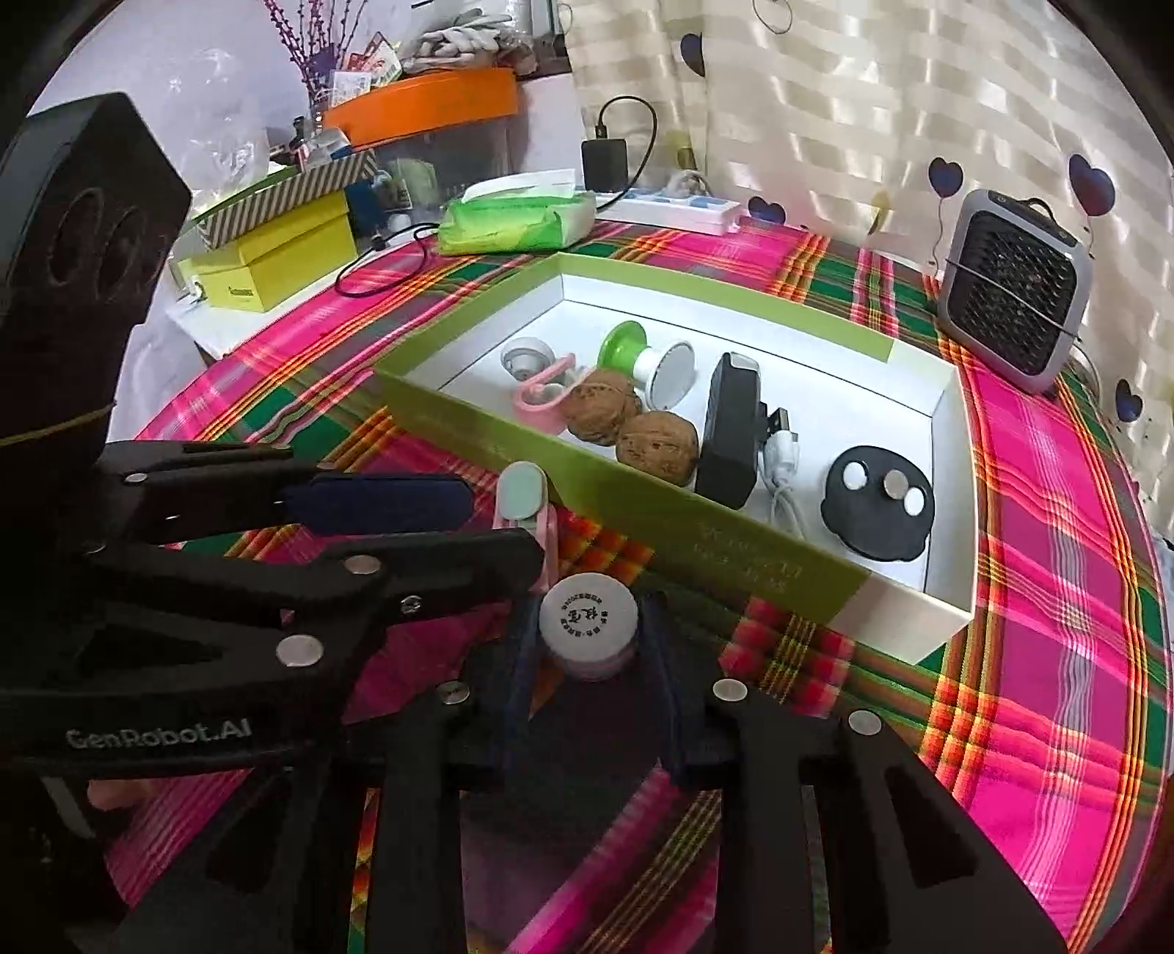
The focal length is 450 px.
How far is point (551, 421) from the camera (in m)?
0.19
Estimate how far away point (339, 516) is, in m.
0.12
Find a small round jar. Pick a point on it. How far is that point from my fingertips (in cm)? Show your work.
Where the fingertips would meet: at (589, 616), depth: about 12.9 cm
Small round jar: at (588, 624), depth: about 11.6 cm
Forward = object depth - fingertip depth = 11.6 - 12.9 = -1.3 cm
Right of the fingertips: about 0.0 cm
Down from the fingertips: about -0.2 cm
Straight-line distance = sqrt(forward^2 + right^2 + down^2) = sqrt((-1.3)^2 + 0.0^2 + (-0.2)^2) = 1.3 cm
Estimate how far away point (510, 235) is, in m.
0.34
